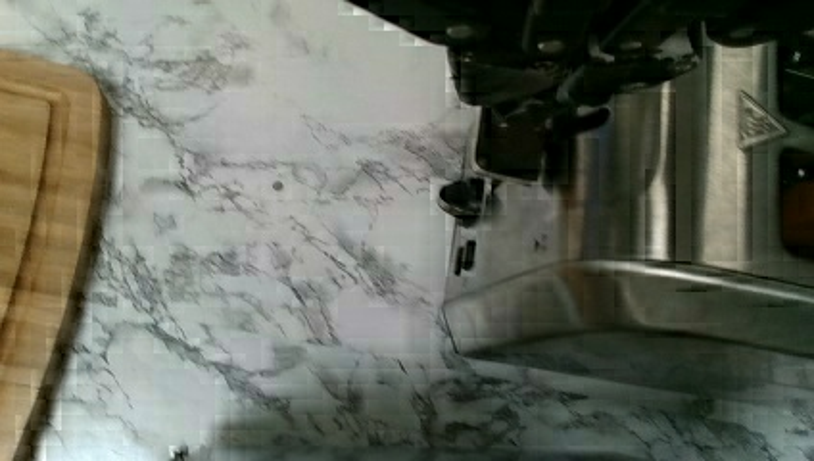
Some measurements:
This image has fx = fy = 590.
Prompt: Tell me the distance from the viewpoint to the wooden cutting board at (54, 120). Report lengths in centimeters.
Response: 31 cm

